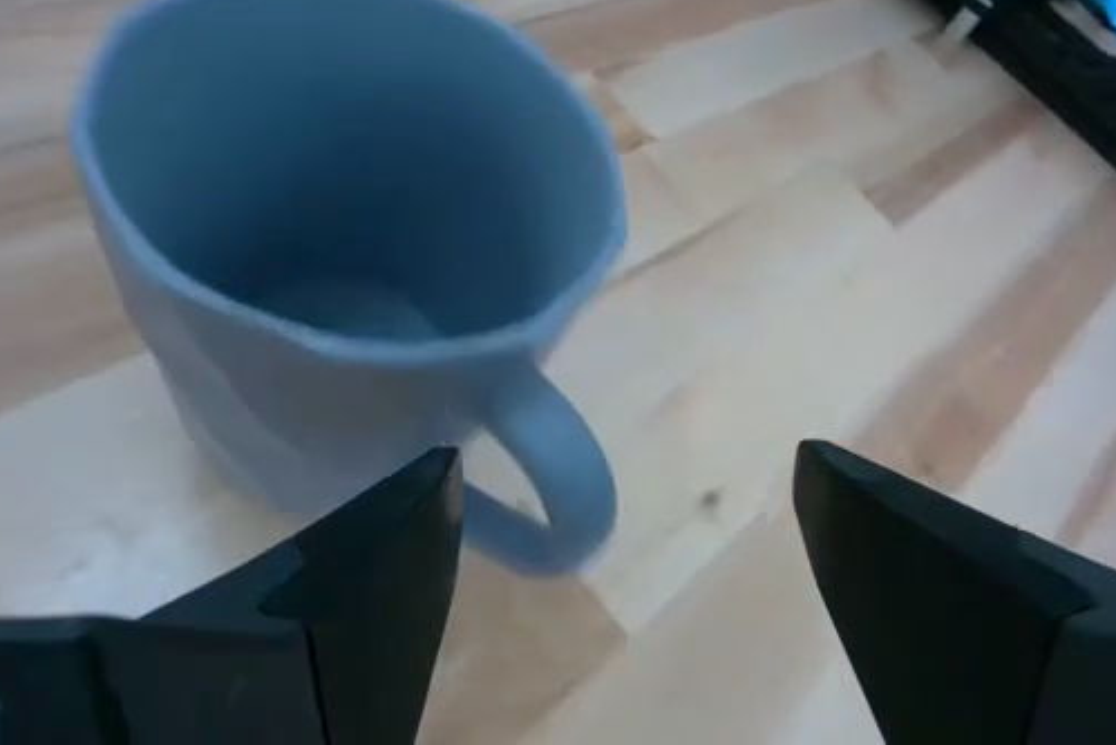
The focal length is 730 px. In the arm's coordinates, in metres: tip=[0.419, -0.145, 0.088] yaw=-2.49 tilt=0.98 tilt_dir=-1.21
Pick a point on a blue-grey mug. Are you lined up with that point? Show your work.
Blue-grey mug: at (345, 155)
Spot straight below the gripper: (580, 513)
Offset right in the image ≈ -0.050 m
Offset up in the image ≈ 0.083 m
Image right, in the arm's axes = (cos(yaw), sin(yaw)) = (cos(-2.49), sin(-2.49)) = (-0.795, -0.606)
Image up, in the arm's axes = (-sin(yaw), cos(yaw)) = (0.606, -0.795)
Move = offset right × image right + offset up × image up = -0.050 × (-0.795, -0.606) + 0.083 × (0.606, -0.795) = (0.090, -0.036) m
Goal = tip + move = (0.419, -0.145) + (0.090, -0.036) = (0.509, -0.181) m
Distance to move = √(0.090² + (-0.036)²) = 0.097 m
Lined up (within 0.02 m)? 0.097 ≥ 0.02, so no
